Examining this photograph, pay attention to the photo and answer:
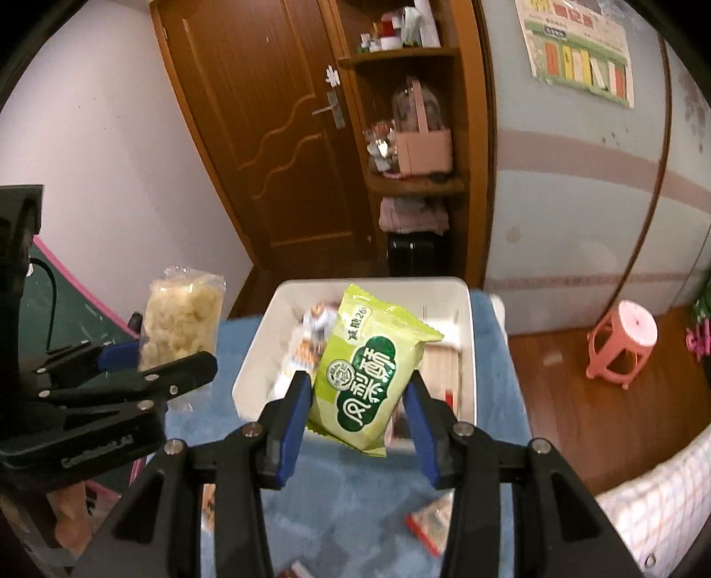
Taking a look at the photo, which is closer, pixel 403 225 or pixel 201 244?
pixel 403 225

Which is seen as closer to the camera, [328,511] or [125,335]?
[328,511]

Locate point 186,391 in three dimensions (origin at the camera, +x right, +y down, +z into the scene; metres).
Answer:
(-0.084, 0.042, 0.111)

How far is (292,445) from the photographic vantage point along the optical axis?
7.6 cm

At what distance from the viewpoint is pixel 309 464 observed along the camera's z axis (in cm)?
32.3

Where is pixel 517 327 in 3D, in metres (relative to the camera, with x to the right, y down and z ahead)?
(0.705, 0.098, 1.036)

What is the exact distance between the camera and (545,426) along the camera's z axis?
2.590ft

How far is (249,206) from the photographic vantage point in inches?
55.43

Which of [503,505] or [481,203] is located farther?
[481,203]

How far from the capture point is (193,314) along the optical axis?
12.8 cm

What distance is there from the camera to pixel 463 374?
330mm

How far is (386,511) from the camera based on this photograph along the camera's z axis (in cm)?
26.2

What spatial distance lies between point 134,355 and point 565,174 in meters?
0.92

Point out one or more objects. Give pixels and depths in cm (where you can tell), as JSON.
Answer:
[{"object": "white bin", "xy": [253, 369], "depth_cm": 37.1}, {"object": "green snack packet", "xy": [368, 373], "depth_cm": 10.4}, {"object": "red-and-white packet", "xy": [429, 520], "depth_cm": 23.6}, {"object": "pink stool", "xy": [622, 342]}]

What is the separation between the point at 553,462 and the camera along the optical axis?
0.05 metres

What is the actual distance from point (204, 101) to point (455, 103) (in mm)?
1202

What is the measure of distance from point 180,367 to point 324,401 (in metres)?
0.08

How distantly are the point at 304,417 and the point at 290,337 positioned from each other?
394mm
